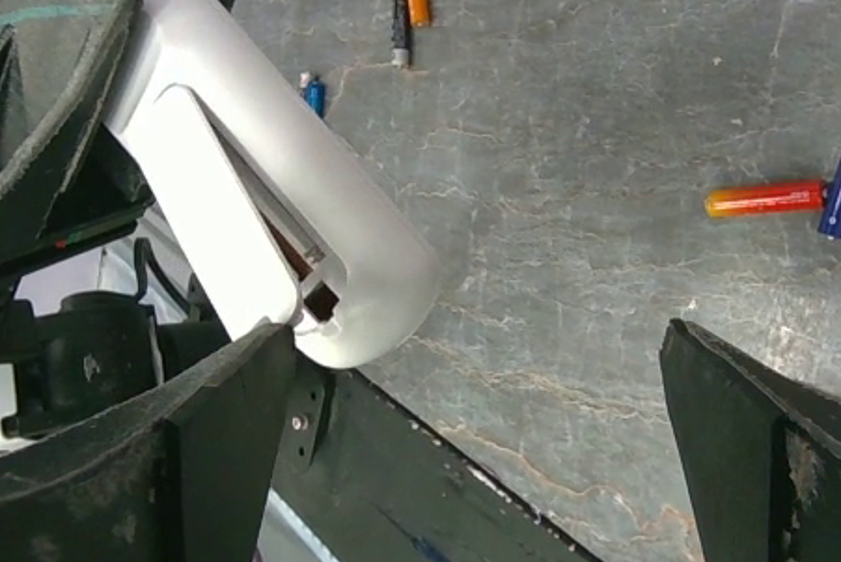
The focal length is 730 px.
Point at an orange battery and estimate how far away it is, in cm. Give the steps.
Location: (795, 195)
Edge pixels: (705, 204), (824, 194)
Size in the image = √((824 − 705)² + (204 − 194)²) = 119 px
Actual size ≈ 4.2 cm
Distance from the camera = focal length × actual size / size in the image = 730 × 4.2 / 119 = 25.8 cm
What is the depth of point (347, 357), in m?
0.169
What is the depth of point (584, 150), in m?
0.329
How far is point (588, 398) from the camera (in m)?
0.327
